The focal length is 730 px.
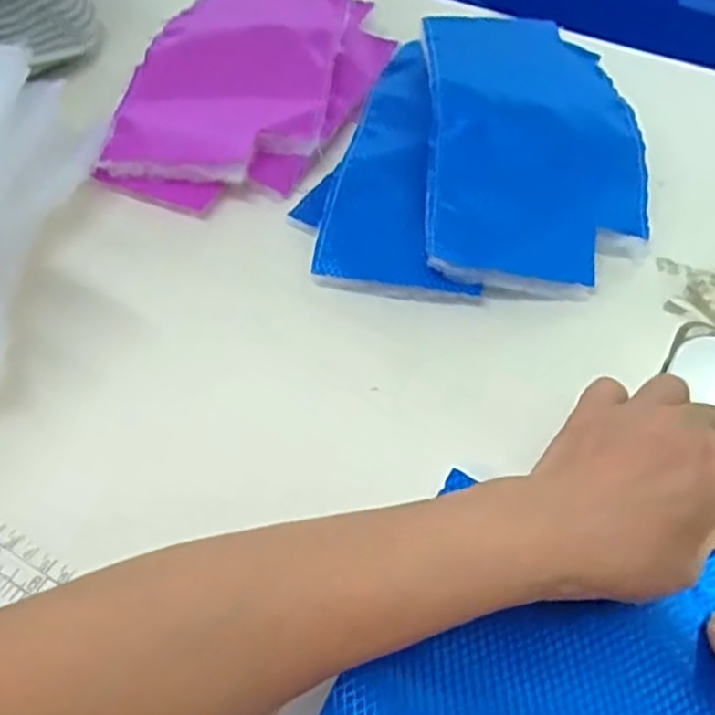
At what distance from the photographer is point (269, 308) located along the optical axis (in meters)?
0.379

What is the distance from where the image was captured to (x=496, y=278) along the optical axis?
375 mm

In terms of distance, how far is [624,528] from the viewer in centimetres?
24.0

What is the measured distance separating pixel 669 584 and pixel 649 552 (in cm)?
2.3

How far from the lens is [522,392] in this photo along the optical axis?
0.353 meters

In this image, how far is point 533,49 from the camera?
1.566ft

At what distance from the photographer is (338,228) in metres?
0.391

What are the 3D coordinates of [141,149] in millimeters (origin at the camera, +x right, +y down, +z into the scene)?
(-126, -122, 428)

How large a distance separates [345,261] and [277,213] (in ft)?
0.210

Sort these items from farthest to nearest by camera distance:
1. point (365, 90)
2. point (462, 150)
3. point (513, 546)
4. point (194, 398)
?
point (365, 90) → point (462, 150) → point (194, 398) → point (513, 546)

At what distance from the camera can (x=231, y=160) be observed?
424 millimetres

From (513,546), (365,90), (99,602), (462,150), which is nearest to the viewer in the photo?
(99,602)

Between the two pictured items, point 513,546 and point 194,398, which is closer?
point 513,546

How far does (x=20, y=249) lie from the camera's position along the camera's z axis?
1.233 feet

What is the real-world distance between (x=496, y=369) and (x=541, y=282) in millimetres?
53

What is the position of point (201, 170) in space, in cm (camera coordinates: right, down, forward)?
(-9.1, -10.9, 42.6)

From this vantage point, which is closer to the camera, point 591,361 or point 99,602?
point 99,602

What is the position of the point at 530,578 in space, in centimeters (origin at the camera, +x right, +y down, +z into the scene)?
(5.5, 7.0, 23.0)

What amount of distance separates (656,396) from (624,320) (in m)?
0.083

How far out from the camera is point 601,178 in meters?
0.404

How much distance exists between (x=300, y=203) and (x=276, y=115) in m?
0.059

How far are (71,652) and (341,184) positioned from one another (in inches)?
11.23

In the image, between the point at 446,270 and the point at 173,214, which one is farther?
the point at 173,214
